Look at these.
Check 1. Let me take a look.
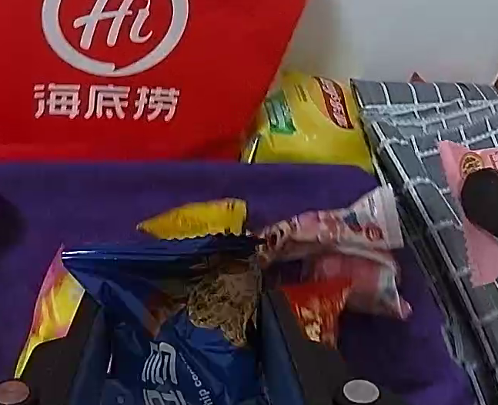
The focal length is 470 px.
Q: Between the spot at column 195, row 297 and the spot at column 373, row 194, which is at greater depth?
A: the spot at column 373, row 194
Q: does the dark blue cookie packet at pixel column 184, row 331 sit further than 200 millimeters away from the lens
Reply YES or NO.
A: NO
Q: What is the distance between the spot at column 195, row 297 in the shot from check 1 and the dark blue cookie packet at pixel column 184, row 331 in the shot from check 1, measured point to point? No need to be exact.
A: 10 millimeters
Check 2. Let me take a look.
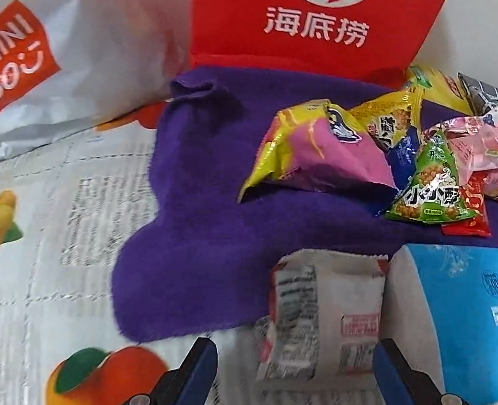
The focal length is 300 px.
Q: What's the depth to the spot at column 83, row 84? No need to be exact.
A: 213 millimeters
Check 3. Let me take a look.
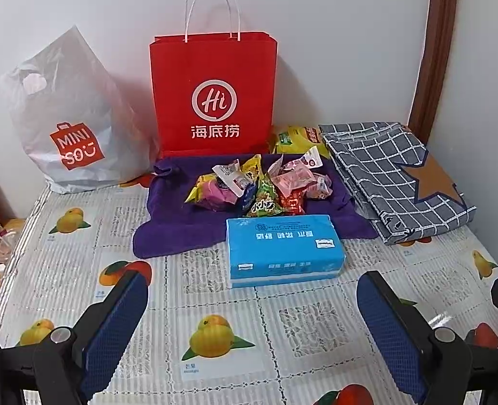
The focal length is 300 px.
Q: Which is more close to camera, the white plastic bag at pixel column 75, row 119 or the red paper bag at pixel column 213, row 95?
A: the white plastic bag
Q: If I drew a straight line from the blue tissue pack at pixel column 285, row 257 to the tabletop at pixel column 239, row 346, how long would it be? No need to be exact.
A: 127 millimeters
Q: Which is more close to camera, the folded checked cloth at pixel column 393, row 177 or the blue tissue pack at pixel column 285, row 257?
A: the blue tissue pack
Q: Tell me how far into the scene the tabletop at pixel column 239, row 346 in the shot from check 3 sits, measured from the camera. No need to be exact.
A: 328 millimeters
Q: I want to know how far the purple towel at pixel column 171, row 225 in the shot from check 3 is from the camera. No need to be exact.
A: 434 millimeters
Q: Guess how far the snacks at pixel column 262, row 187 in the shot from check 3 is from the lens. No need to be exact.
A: 493 millimeters
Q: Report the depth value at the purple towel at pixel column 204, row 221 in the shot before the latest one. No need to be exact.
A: 150 millimeters
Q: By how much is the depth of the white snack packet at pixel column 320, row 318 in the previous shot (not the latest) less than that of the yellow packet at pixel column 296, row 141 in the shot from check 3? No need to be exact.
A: 526 millimeters
